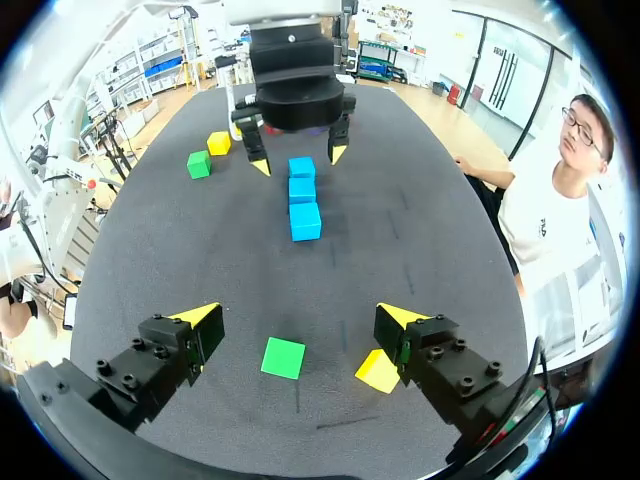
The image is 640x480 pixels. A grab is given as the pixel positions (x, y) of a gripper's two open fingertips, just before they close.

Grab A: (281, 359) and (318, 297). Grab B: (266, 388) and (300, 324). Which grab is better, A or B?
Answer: B

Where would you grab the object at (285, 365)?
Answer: [[257, 350], [314, 363]]

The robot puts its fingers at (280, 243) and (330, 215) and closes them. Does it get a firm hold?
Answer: Yes

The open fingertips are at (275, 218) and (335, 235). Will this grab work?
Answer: Yes

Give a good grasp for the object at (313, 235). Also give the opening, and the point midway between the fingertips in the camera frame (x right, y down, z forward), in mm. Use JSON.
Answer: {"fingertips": [[281, 228], [327, 224]], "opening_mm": 52, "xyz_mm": [-3, -8, 237]}

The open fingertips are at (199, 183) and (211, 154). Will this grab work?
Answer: Yes

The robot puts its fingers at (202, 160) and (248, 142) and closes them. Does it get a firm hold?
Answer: No

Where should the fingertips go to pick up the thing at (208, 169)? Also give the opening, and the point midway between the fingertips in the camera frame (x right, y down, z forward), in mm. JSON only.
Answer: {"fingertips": [[187, 171], [216, 165]], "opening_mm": 53, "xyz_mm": [-167, -103, 294]}

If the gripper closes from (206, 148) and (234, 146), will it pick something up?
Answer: Yes

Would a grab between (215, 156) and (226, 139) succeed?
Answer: Yes

